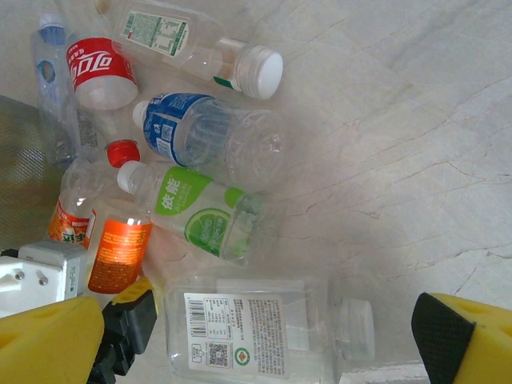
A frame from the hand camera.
Question: how far left right up down to get on the plastic bottles @ (x=210, y=138)
Use cm. Roughly is fine.
Answer: left: 3; up: 0

Question: Please tell me the depth of the plastic bottles @ (x=210, y=138) as seen from the camera. Use cm. Roughly is fine.
Answer: 24

